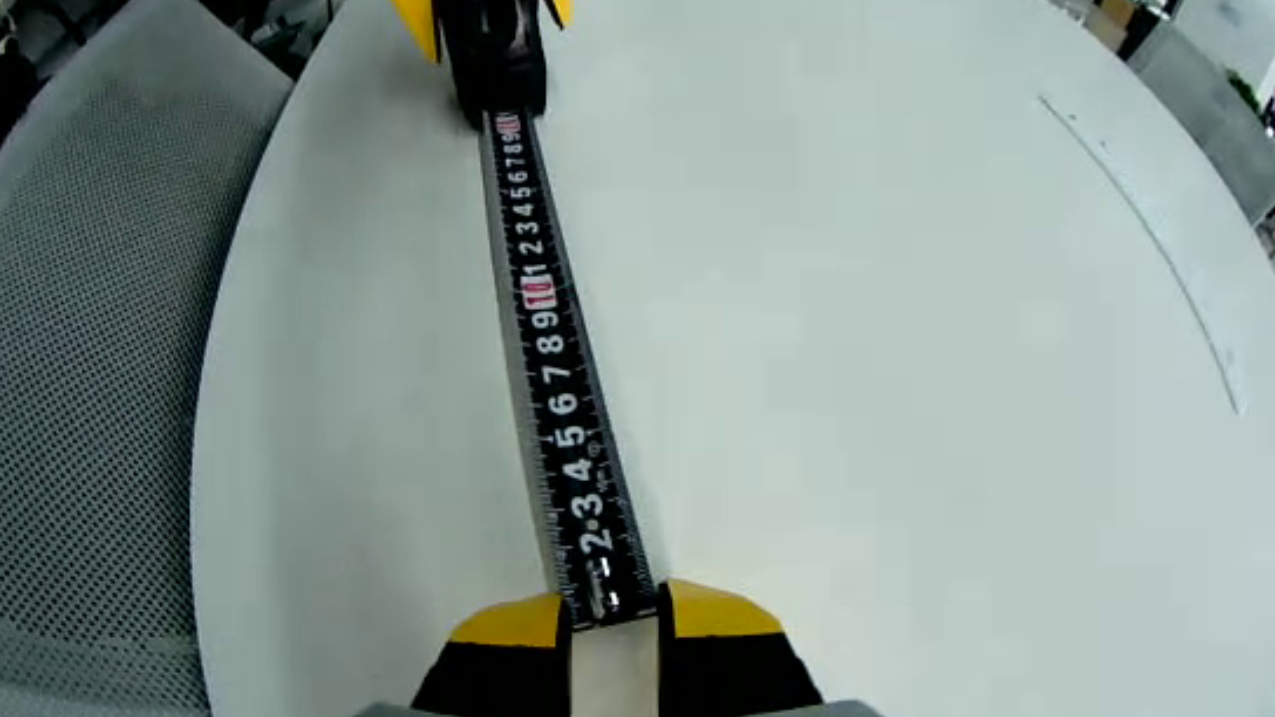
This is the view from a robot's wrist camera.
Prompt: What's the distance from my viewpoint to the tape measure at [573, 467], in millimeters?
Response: 132 millimeters from the camera.

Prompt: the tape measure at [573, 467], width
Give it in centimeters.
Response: roughly 2.4 centimeters

